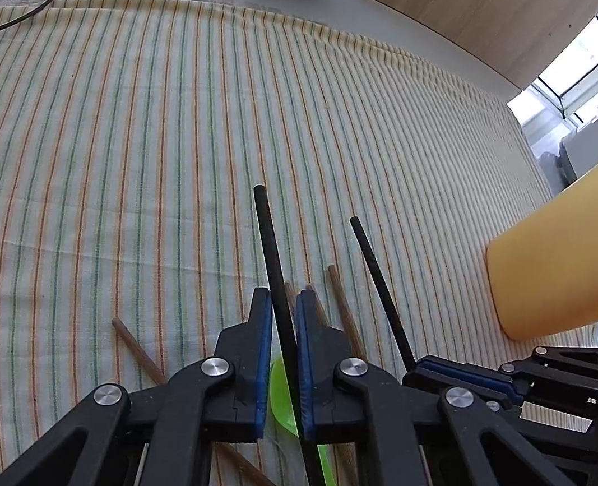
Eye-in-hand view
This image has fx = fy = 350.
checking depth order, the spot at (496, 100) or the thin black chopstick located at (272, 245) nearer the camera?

the thin black chopstick located at (272, 245)

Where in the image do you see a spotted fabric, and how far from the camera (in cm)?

This photo doesn't show any spotted fabric.

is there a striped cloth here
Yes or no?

yes

